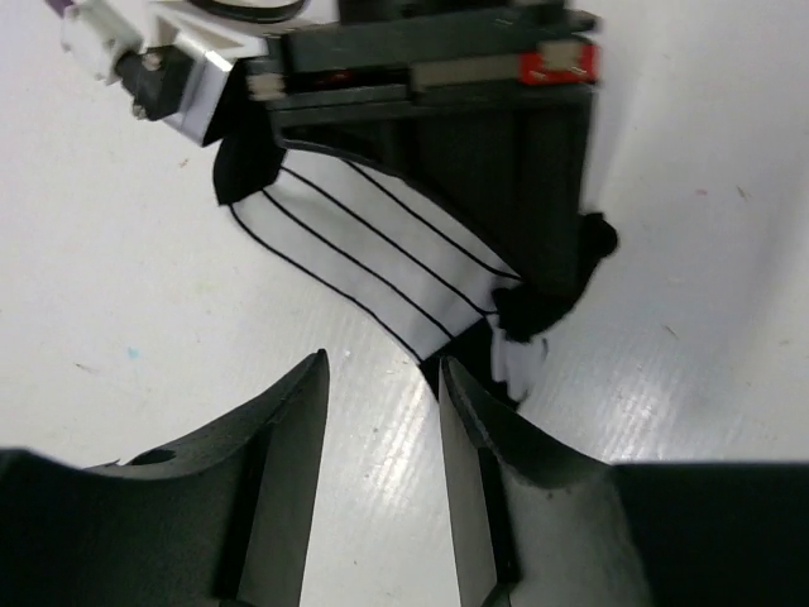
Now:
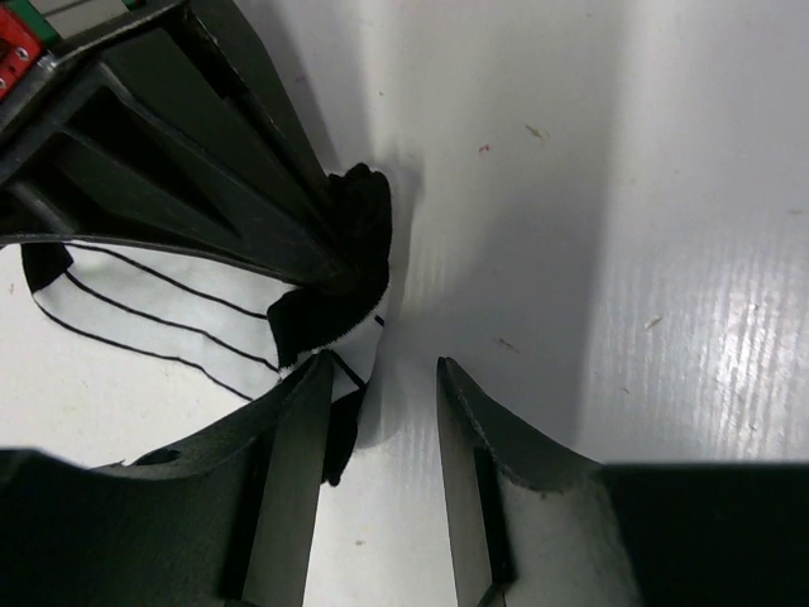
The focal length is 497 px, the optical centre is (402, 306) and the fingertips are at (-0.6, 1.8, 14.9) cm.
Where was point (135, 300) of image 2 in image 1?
[338, 238]
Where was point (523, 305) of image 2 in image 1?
[693, 307]
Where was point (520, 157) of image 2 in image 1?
[725, 207]
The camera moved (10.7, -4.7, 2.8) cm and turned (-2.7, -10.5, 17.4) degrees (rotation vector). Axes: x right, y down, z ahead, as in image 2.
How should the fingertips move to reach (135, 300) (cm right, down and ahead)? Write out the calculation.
Same point in image 1: (338, 238)
Lens distortion: small
Corrected for the turn = (338, 238) rotated by (2.7, 10.5, -17.4) degrees = (407, 224)
Parallax in x = 407 - 135 = 272 px
Pixels from centre = 407 - 402 = 5 px
Depth = (focal length · move right - pixels from centre · move ahead) / parallax = (497 · 10.7 - 5 · 2.8) / 272 = (5317.9 - 14) / 272 = 5303.9 / 272 = 19.5 cm
Right of the camera = (x - centre x) · depth / focal length = (135 - 402) · 19.5 / 497 = -10.5 cm
Down from the camera = (y - centre y) · depth / focal length = (300 - 306) · 19.5 / 497 = -0.2 cm
From the fingertips = (right, down, depth) - fingertips = (-10.5, -0.2, 19.5) - (-0.6, 1.8, 14.9) = (-9.9, -2.0, 4.6) cm
If I closed now, would that point be between the fingertips? no
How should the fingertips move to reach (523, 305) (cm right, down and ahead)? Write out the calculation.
Same point in image 1: (693, 307)
Lens distortion: small
Corrected for the turn = (693, 307) rotated by (2.7, 10.5, -17.4) degrees = (813, 168)
Parallax in x = 813 - 523 = 290 px
Pixels from centre = 813 - 402 = 411 px
Depth = (focal length · move right - pixels from centre · move ahead) / parallax = (497 · 10.7 - 411 · 2.8) / 290 = (5317.9 - 1150.8) / 290 = 4167.1 / 290 = 14.4 cm
Right of the camera = (x - centre x) · depth / focal length = (523 - 402) · 14.4 / 497 = 3.5 cm
Down from the camera = (y - centre y) · depth / focal length = (305 - 306) · 14.4 / 497 = 0.0 cm
From the fingertips = (right, down, depth) - fingertips = (3.5, 0.0, 14.4) - (-0.6, 1.8, 14.9) = (4.1, -1.8, -0.5) cm
If I closed now, would that point be between the fingertips? maybe
